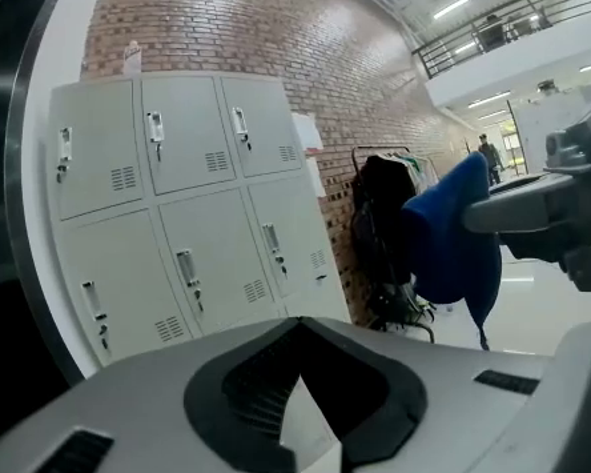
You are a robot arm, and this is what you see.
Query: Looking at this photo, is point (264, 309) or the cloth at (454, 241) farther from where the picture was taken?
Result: point (264, 309)
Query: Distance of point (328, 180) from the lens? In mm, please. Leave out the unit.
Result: 1474
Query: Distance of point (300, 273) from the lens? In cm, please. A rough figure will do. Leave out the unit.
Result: 81
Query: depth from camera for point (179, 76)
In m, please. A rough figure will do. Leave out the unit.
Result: 0.47
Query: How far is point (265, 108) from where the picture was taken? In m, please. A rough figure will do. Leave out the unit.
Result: 0.69
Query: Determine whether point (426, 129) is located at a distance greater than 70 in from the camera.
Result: yes
